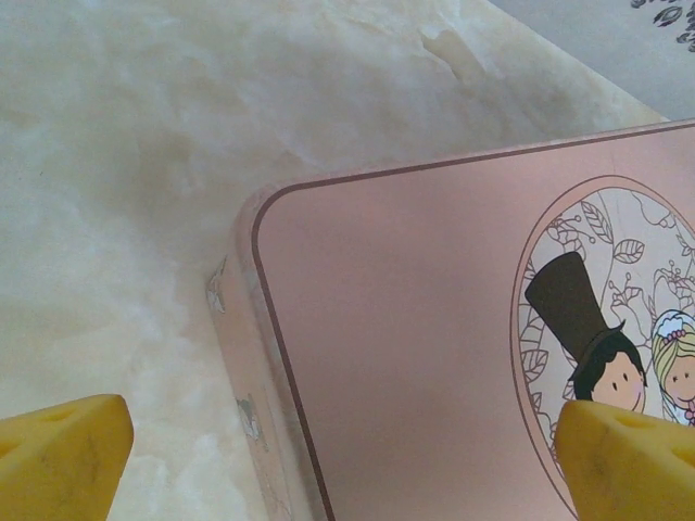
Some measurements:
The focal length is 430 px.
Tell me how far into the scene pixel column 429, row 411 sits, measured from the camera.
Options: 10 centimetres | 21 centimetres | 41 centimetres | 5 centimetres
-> 10 centimetres
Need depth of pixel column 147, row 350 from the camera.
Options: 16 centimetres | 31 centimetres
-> 16 centimetres
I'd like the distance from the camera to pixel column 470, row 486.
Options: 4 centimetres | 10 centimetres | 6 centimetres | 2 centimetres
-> 10 centimetres
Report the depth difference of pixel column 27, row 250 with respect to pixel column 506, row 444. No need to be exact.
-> 4 centimetres
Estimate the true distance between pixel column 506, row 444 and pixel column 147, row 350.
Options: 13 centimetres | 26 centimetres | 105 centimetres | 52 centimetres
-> 13 centimetres
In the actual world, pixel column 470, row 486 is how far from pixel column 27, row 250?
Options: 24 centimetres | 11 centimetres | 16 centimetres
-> 16 centimetres
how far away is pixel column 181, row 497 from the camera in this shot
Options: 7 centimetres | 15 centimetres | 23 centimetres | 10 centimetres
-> 15 centimetres
